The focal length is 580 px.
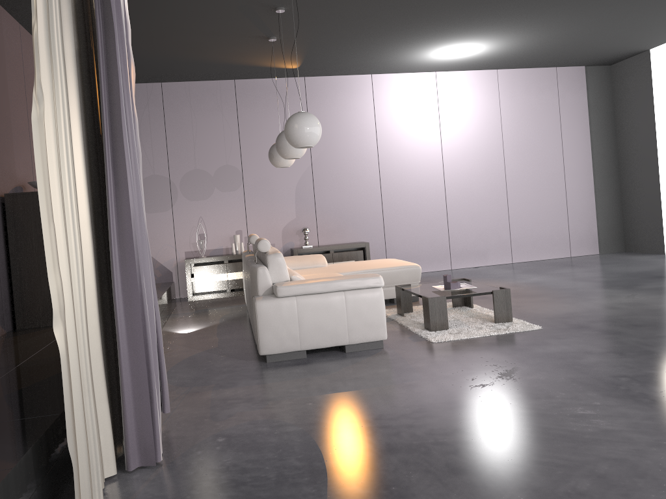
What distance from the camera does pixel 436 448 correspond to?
239 cm

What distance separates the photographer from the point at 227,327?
18.1ft

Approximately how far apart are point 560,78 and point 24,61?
7.47 metres

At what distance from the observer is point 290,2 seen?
5362 millimetres

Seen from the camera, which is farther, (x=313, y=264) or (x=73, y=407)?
(x=313, y=264)

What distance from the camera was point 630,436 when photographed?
235 centimetres

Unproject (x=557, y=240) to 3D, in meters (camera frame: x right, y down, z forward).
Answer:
(3.52, 0.31, 9.04)

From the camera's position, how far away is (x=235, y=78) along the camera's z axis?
8.05 metres

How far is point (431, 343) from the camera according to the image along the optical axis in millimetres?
4213

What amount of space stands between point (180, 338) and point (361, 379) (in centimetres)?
229

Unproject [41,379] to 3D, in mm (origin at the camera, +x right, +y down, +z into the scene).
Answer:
(-1460, 795, 2883)

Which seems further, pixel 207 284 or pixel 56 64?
pixel 207 284

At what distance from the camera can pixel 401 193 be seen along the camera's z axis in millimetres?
8577

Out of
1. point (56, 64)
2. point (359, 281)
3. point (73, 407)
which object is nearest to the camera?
point (73, 407)

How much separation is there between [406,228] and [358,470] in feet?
21.3

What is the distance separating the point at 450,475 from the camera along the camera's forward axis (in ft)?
7.05

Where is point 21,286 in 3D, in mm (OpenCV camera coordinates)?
(-2452, 518, 4529)

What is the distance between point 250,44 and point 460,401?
4.92m

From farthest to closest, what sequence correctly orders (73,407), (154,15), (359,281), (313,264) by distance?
(313,264)
(154,15)
(359,281)
(73,407)

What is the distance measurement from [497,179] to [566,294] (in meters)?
3.34

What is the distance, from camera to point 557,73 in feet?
29.7

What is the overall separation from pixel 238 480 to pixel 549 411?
4.79 feet

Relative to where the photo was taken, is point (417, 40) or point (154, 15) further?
point (417, 40)
